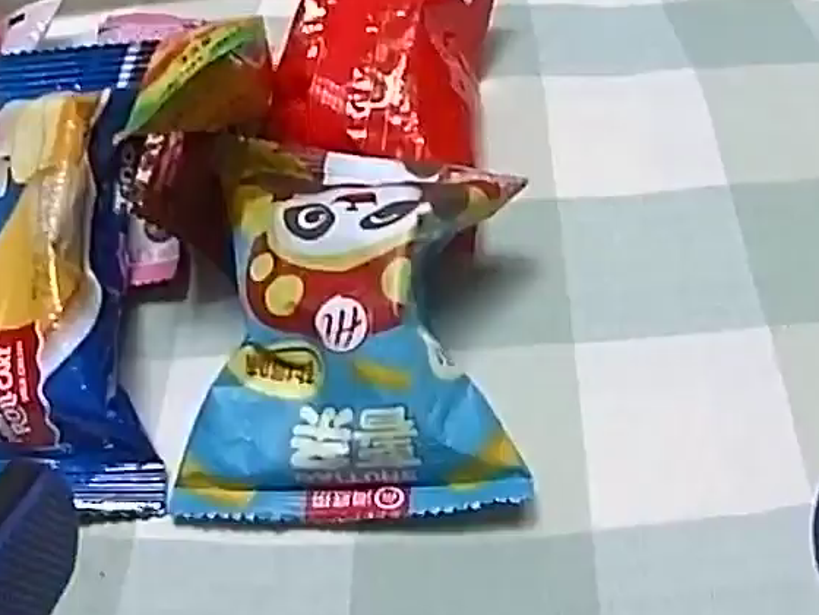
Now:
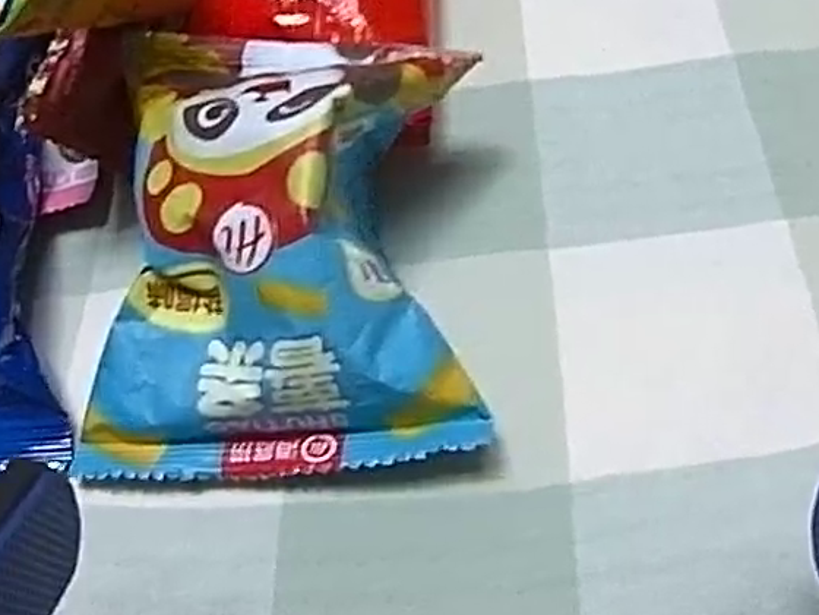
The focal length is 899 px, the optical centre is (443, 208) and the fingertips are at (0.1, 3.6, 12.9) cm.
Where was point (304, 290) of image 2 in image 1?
[393, 369]
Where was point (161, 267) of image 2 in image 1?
[261, 342]
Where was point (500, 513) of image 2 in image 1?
[536, 554]
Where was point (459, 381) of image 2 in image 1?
[508, 447]
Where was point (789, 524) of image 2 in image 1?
[768, 567]
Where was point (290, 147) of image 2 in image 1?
[382, 252]
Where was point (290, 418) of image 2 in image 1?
[369, 472]
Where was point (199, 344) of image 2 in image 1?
[292, 408]
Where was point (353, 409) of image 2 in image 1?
[422, 467]
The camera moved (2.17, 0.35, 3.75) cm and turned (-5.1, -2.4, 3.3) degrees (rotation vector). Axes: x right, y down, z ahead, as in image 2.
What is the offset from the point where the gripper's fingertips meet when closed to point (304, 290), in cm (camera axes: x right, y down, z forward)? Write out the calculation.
Match in image 1: (393, 369)
Lens distortion: small
Without the rotation = (393, 369) rotated by (5.1, 2.4, -3.3) degrees = (438, 289)
Shift in x = 438 - 304 = 134 px
Pixels from centre = 438 - 443 = -5 px
Depth = (focal length * move right - pixels from centre * move ahead) / shift = (899 * 2.17 - (-5) * 3.75) / 134 = (1950.83 - (-18.75)) / 134 = 1969.58 / 134 = 14.7 cm
Right of the camera = (x - centre x) * depth / focal length = (304 - 443) * 14.7 / 899 = -2.3 cm
Down from the camera = (y - centre y) * depth / focal length = (290 - 208) * 14.7 / 899 = 1.3 cm
From the fingertips = (right, down, depth) - fingertips = (-2.3, 1.3, 14.7) - (0.1, 3.6, 12.9) = (-2.4, -2.3, 1.8) cm
If I closed now, would that point be between the fingertips? no
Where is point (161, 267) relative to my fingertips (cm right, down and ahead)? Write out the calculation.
Match in image 1: (261, 342)
Lens distortion: small
Without the rotation = (261, 342) rotated by (5.1, 2.4, -3.3) degrees = (307, 269)
Shift in x = 307 - 161 = 146 px
Pixels from centre = 307 - 443 = -136 px
Depth = (focal length * move right - pixels from centre * move ahead) / shift = (899 * 2.17 - (-136) * 3.75) / 146 = (1950.83 - (-510)) / 146 = 2460.83 / 146 = 16.9 cm
Right of the camera ≈ -5.5 cm
Down from the camera ≈ 1.1 cm
From the fingertips = (right, down, depth) - fingertips = (-5.5, 1.1, 16.9) - (0.1, 3.6, 12.9) = (-5.6, -2.5, 4.0) cm
If I closed now, would that point be between the fingertips? no
